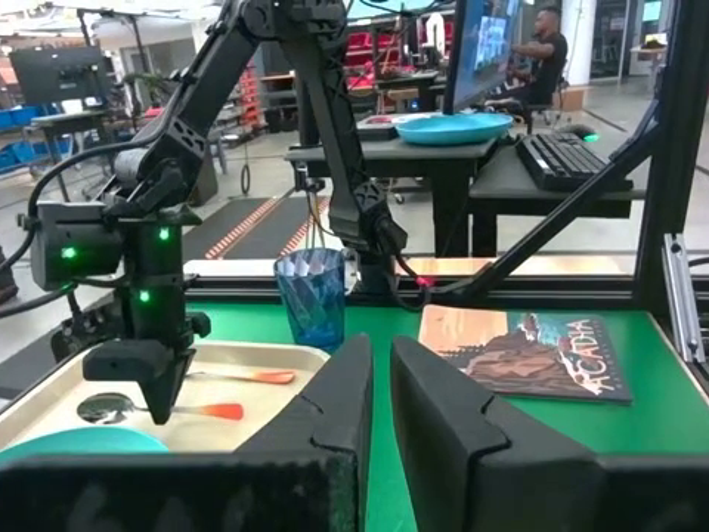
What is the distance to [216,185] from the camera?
4.98 meters

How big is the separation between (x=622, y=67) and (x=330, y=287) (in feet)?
18.26

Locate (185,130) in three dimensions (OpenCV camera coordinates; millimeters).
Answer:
(-158, -126, 440)

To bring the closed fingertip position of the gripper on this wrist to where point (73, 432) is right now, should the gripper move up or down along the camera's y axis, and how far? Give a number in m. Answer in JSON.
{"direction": "down", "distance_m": 0.139}

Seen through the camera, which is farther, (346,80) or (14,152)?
(14,152)

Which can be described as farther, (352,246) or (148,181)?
(352,246)

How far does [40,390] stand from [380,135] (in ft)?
2.88

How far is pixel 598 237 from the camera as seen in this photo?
2778mm

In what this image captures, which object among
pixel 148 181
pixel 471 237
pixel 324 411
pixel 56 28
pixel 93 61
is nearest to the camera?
pixel 324 411

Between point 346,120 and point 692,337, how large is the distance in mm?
458

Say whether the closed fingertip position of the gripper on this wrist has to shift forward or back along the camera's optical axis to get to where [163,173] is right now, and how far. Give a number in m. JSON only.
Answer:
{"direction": "forward", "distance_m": 0.317}

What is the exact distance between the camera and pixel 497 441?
0.06 metres

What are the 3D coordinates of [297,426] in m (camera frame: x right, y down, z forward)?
(-0.008, 0.021, 0.063)

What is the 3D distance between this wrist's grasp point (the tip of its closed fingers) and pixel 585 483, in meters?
0.07

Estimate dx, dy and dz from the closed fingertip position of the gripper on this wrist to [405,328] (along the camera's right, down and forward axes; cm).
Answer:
(6.1, 6.3, 52.6)

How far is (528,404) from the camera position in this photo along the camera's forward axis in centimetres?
48.1

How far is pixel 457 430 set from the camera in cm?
6.4

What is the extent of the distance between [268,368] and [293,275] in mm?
120

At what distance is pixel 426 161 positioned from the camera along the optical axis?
0.99 meters

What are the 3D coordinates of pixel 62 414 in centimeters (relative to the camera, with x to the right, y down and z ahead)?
(-33.4, 17.0, 53.0)

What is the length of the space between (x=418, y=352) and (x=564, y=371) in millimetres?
479

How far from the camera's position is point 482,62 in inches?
39.07

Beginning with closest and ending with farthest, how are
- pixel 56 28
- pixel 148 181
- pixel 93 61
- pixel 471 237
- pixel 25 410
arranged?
pixel 148 181, pixel 25 410, pixel 471 237, pixel 93 61, pixel 56 28

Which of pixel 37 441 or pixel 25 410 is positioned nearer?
pixel 37 441

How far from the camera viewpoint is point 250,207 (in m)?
4.35

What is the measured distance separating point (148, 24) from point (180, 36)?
340 mm

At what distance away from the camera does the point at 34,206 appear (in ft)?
1.29
